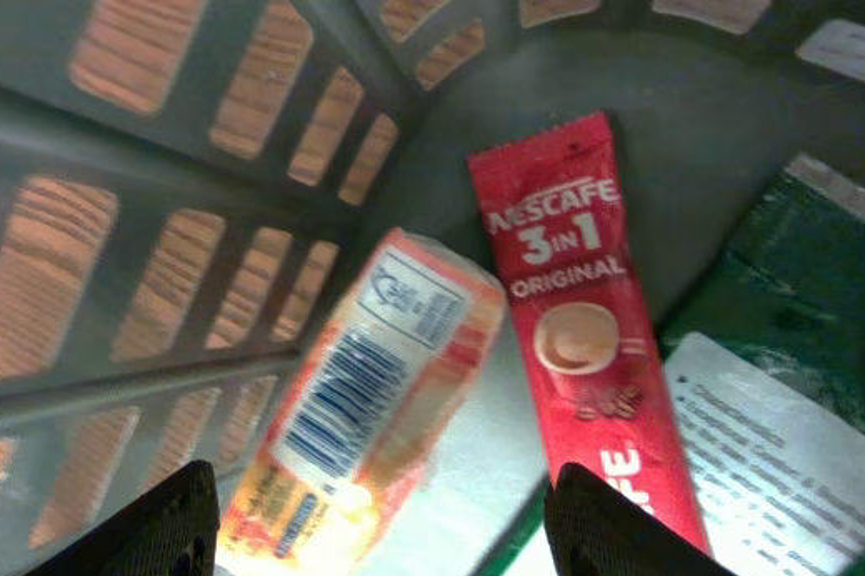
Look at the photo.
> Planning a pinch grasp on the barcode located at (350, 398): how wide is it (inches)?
0.6 inches wide.
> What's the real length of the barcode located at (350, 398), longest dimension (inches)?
I'd put the barcode located at (350, 398) at 1.0 inches.
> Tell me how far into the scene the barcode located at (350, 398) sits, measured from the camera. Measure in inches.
4.0 inches.
